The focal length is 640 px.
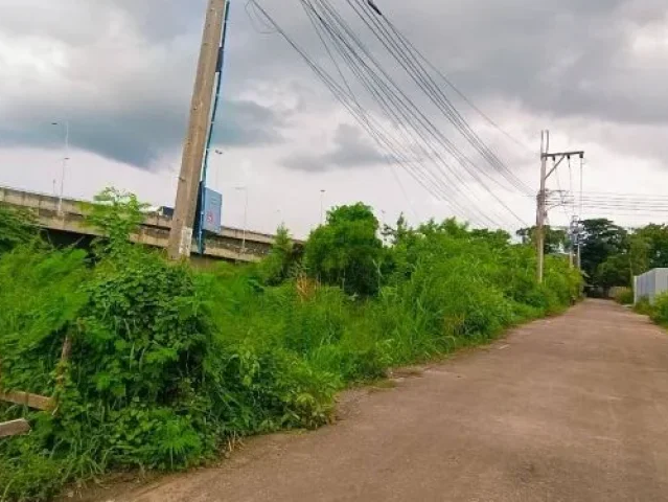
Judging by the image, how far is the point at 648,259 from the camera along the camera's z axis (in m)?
77.3

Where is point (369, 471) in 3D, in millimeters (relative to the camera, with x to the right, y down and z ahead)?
(294, 1813, 5297)

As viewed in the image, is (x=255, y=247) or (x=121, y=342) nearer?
(x=121, y=342)

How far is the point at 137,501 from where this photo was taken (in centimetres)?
451

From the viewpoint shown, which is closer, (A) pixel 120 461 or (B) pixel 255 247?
(A) pixel 120 461

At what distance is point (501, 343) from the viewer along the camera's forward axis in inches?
633

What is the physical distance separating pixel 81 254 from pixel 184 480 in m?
2.73

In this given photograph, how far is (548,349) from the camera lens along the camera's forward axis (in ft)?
49.3

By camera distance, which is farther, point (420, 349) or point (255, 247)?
point (255, 247)

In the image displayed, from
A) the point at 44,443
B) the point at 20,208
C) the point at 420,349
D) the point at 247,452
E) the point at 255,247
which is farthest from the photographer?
the point at 255,247

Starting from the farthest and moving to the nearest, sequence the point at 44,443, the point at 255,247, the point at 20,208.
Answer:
the point at 255,247 > the point at 20,208 > the point at 44,443

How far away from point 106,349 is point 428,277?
10367mm

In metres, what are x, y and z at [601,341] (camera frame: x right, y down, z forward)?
(7.65, 2.58, 18.21)

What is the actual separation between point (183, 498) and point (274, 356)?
2.39 m

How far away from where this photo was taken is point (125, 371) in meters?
5.14

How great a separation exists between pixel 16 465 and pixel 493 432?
14.7 ft

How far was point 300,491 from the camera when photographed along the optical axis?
481cm

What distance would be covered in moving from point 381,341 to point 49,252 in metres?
5.94

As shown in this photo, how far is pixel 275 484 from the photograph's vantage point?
16.2 feet

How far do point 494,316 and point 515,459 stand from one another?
37.9ft

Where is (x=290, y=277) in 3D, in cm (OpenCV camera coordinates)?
(-109, 66, 1583)

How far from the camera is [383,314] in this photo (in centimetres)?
1288

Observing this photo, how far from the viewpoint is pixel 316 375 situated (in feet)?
24.3
